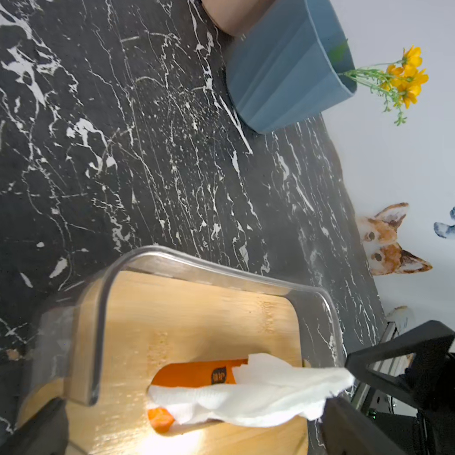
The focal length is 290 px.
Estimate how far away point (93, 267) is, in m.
0.205
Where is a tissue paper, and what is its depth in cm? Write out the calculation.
Location: (276, 391)
Endpoints: (148, 390), (343, 390)
Size in the image = 343 - 148 = 195 px
Physical size: about 9.6 cm
Depth = focal length * physical size / size in the image = 290 * 9.6 / 195 = 14.3 cm
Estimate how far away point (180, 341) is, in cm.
14.7
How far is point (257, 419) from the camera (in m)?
0.135
